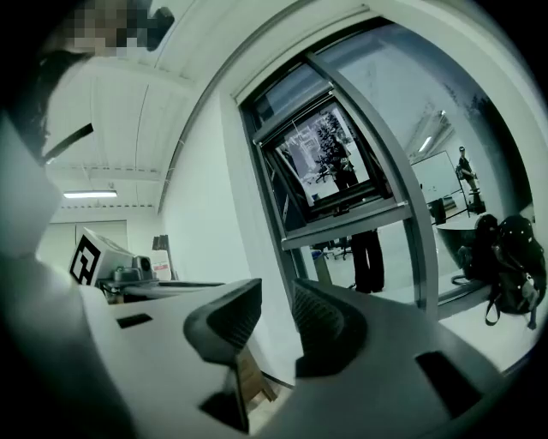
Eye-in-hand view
Is the spot at pixel <336, 197> or is the spot at pixel <284, 274> the farther one from the camera?
Answer: spot at pixel <284, 274>
Depth to the spot at pixel <267, 294>, please. In metres, please.
Answer: 0.668
Could you estimate how much farther the spot at pixel <179, 134> is from the camera than the spot at pixel <282, 98>, in metres?
Answer: 0.369
Give me the range from the camera to the spot at pixel <355, 234>. In metres, please.
Answer: 0.633
what depth is the spot at pixel <268, 296> at
In metres, please.
Answer: 0.669
Between the spot at pixel <355, 234> and the spot at pixel <268, 296>, how far is it, in metres?
Answer: 0.596
